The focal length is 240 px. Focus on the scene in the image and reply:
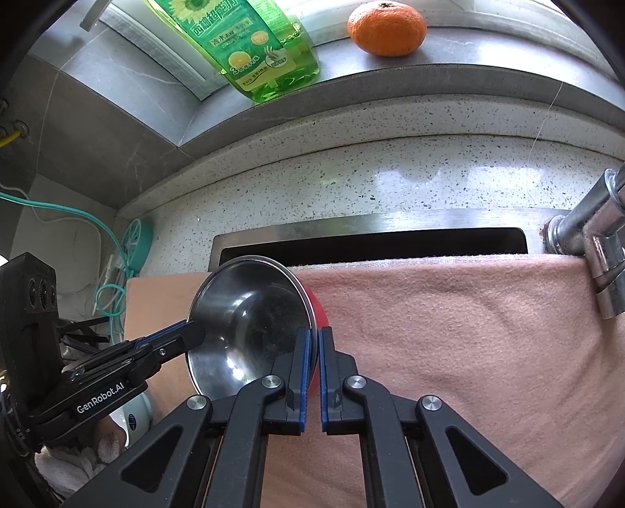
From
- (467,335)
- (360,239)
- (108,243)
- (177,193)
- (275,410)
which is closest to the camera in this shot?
(275,410)

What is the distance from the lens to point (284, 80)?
181 mm

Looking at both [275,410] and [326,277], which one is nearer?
[275,410]

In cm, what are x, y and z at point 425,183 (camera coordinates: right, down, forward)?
(10.8, -8.6, 20.5)

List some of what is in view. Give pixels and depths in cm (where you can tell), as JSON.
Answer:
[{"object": "bowl", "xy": [250, 312], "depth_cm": 18.0}, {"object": "orange", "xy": [386, 27]}, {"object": "faucet", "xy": [586, 242]}, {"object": "green soap bottle", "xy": [250, 47]}]

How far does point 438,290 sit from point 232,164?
11.58 inches

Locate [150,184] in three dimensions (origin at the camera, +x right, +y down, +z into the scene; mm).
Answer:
(-306, -164, 355)

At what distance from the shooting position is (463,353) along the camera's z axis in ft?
0.429

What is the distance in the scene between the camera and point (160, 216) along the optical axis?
0.402 metres

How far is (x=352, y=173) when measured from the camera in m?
0.240

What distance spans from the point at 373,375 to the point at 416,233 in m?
0.123

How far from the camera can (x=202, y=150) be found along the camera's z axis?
28.1 cm

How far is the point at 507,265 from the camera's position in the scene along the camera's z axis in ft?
0.420

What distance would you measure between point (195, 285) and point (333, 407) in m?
0.229

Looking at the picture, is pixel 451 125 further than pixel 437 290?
Yes

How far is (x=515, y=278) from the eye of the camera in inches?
4.88

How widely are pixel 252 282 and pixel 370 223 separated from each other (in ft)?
0.388

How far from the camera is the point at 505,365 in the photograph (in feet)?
0.377
